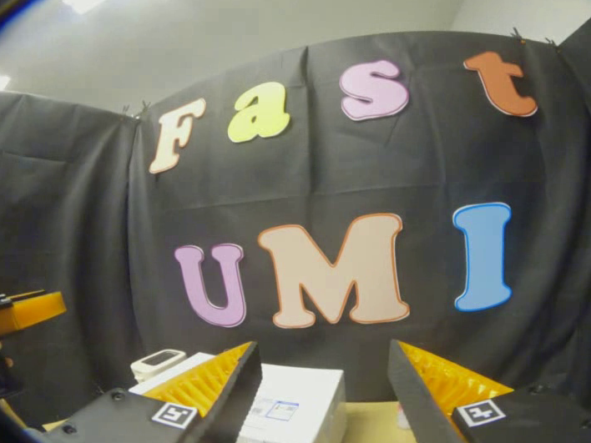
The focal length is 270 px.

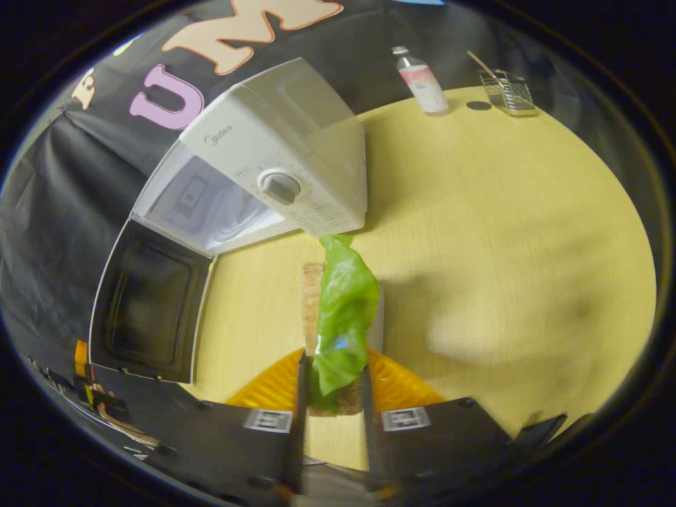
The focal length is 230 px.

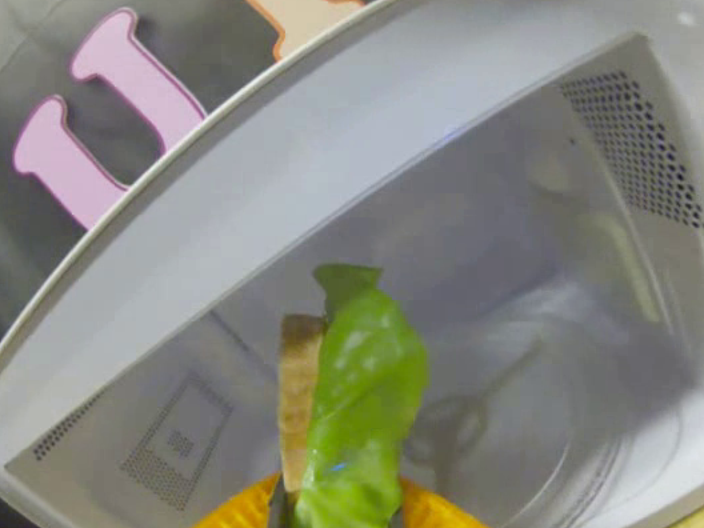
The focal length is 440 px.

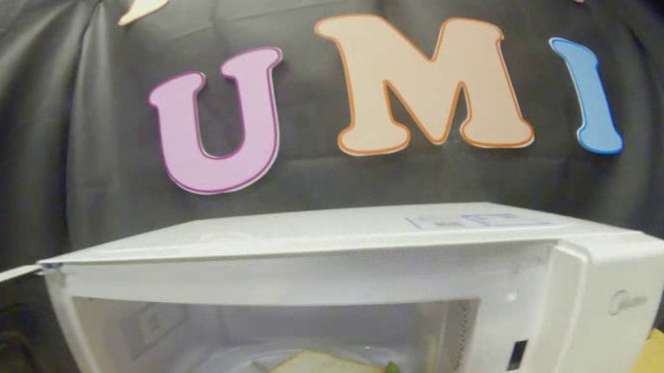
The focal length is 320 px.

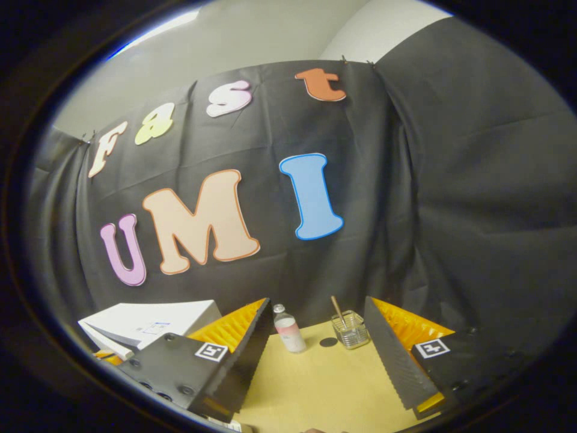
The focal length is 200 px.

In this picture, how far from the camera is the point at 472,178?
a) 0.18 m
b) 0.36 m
b)
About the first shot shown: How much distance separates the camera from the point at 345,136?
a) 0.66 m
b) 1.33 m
a)
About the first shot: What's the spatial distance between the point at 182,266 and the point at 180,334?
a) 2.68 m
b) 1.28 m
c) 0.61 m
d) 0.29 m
d)
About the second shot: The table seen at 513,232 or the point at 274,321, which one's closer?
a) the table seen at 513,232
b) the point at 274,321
a)
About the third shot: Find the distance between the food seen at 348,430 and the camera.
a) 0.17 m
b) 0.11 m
b)
